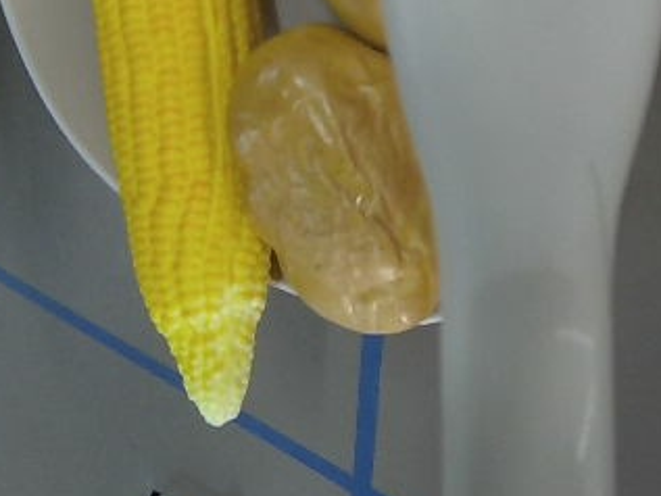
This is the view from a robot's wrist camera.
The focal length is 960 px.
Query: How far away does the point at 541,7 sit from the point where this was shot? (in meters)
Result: 0.136
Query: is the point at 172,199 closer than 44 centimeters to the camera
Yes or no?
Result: Yes.
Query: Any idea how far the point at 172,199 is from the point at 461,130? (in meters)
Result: 0.164
